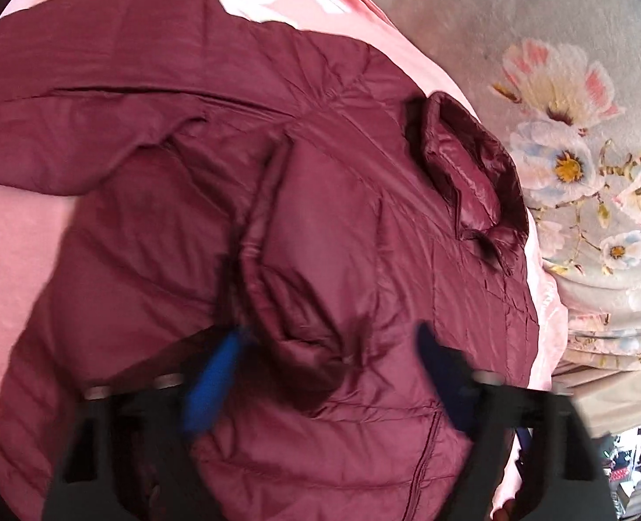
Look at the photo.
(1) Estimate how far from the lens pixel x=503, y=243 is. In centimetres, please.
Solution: about 28.2cm
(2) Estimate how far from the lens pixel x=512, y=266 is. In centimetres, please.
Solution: about 26.3cm
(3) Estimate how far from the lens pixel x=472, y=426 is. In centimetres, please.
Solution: about 5.9cm
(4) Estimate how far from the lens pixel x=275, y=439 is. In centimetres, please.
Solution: about 10.1cm
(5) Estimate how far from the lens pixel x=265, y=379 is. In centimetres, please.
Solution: about 10.9cm
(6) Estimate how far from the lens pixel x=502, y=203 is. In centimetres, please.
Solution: about 31.6cm
